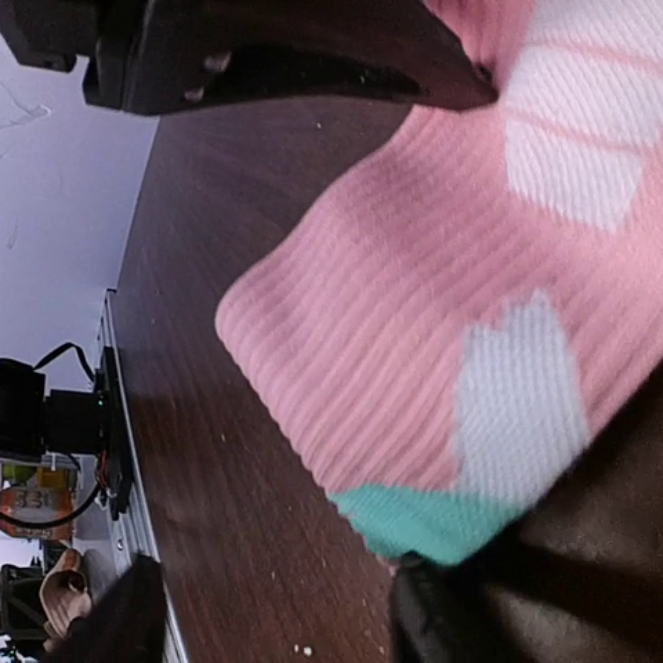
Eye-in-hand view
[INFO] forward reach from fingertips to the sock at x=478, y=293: 14 mm
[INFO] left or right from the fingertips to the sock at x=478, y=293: right
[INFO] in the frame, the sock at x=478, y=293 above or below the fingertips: above
